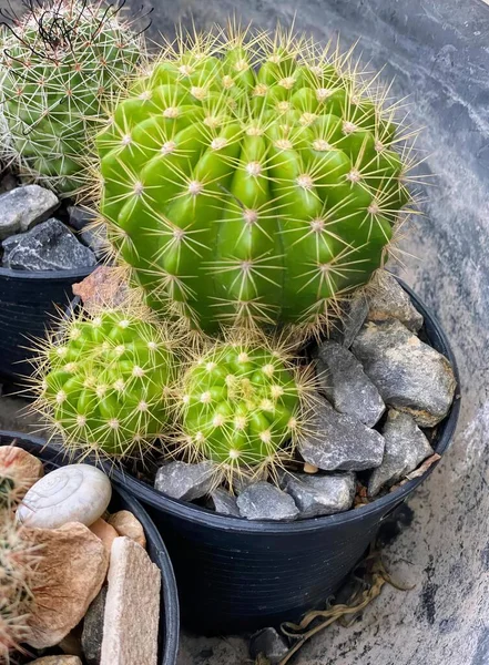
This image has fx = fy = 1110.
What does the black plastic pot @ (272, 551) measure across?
About 12.9 cm.
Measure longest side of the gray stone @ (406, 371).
It's about 4.9 cm long.
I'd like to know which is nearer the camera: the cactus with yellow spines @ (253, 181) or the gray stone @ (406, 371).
The cactus with yellow spines is in front.
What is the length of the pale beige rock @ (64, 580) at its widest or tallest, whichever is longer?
I'd say 4.4 cm.
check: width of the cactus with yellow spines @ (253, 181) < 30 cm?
yep
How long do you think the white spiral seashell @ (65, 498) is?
3.6 cm or so.
